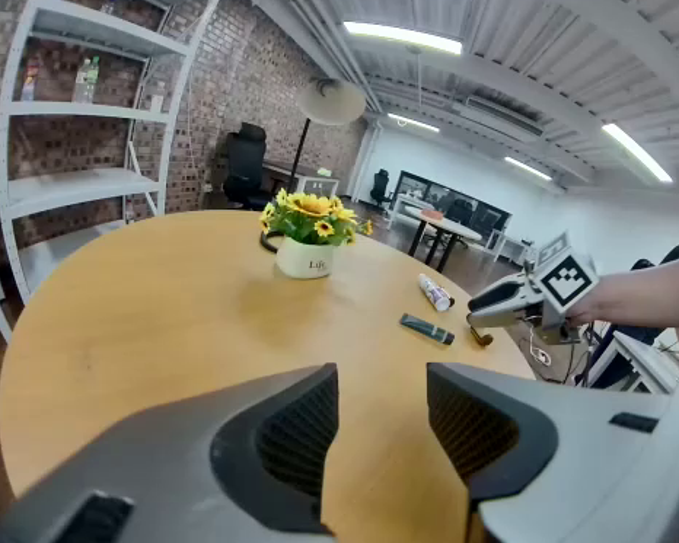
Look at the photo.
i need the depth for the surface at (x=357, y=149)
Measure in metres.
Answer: 5.16 m
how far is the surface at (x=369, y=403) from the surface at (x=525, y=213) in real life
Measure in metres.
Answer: 6.25 m
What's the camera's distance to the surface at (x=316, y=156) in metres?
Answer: 4.04 m
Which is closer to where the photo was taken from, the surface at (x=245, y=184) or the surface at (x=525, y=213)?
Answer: the surface at (x=245, y=184)
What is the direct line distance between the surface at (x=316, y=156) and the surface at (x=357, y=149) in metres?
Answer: 1.69 m
